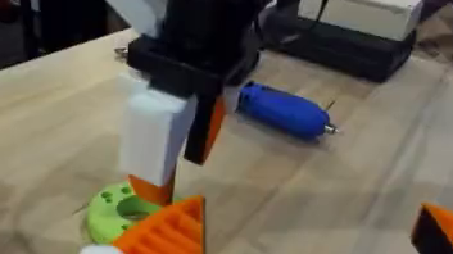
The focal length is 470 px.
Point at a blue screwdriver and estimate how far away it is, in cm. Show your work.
Pixel: (275, 107)
Edge pixels: (281, 130), (295, 95)
Apparent span = √((295 - 281)² + (130 - 95)²) = 38 px
Real span ≈ 4.7 cm
Depth = focal length · real span / apparent span = 470 · 4.7 / 38 = 58.1 cm
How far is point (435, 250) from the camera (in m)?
0.178
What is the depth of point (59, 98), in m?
0.632
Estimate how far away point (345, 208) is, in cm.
48.0
